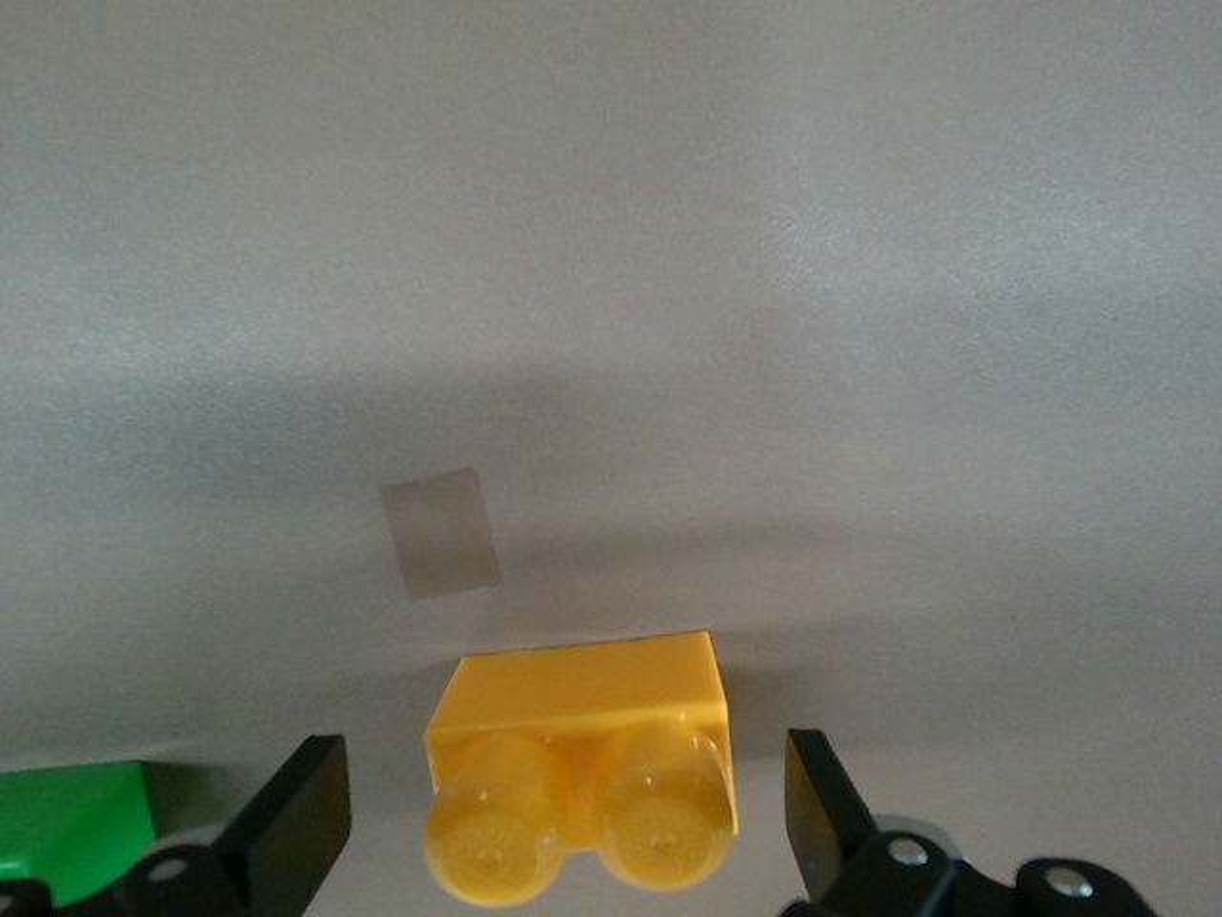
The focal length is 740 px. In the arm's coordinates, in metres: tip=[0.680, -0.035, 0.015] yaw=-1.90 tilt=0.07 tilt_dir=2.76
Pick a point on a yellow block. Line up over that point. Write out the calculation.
Yellow block: pixel (592, 746)
Where the gripper would land: (570, 746)
Gap right in the picture ~ 0.005 m
Gap up in the picture ~ 0.005 m
Picture right, in the arm's axes = (cos(yaw), sin(yaw)) = (cos(-1.90), sin(-1.90)) = (-0.323, -0.946)
Picture up, in the arm's axes = (-sin(yaw), cos(yaw)) = (0.946, -0.323)
Move = gap right * picture right + gap up * picture up = 0.005 * (-0.323, -0.946) + 0.005 * (0.946, -0.323) = (0.003, -0.006) m
Target = tip + move = (0.680, -0.035) + (0.003, -0.006) = (0.683, -0.041) m
Length of the move = sqrt(0.003**2 + (-0.006)**2) = 0.007 m
Lined up to begin with (within 0.02 m)? 0.007 < 0.02, so yes
